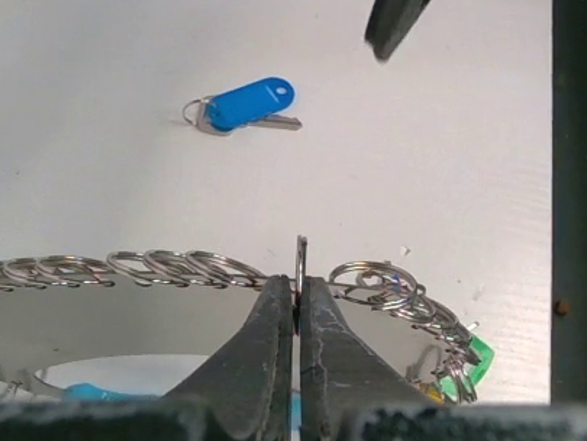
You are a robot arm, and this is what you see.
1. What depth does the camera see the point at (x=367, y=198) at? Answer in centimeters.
30.7 centimeters
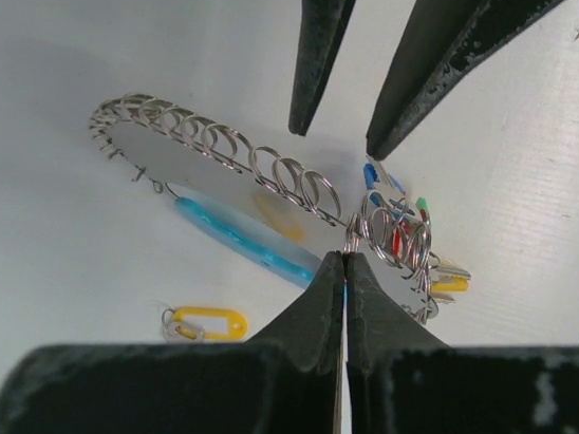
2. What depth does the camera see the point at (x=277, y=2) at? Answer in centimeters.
22.8 centimeters
